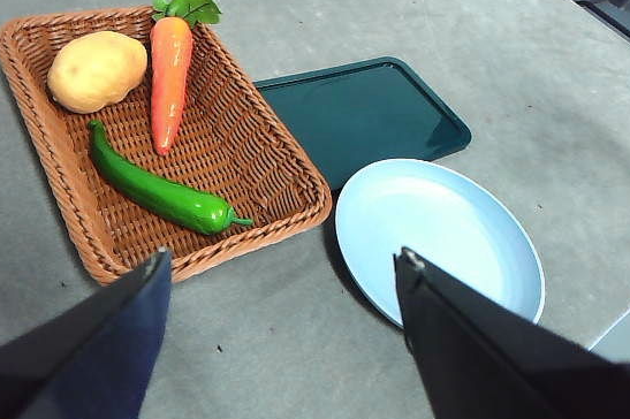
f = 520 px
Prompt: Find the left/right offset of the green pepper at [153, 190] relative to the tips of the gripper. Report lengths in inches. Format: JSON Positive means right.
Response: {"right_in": -4.1}

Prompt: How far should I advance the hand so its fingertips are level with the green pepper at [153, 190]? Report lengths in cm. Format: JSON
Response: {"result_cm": 26.2}

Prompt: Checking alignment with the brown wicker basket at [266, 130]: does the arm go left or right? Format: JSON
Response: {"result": "left"}

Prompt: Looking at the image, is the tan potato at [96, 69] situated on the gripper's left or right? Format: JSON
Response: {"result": "left"}

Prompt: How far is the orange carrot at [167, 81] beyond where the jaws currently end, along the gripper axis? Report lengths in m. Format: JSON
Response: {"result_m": 0.356}

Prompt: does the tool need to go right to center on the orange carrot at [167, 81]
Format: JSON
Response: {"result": false}

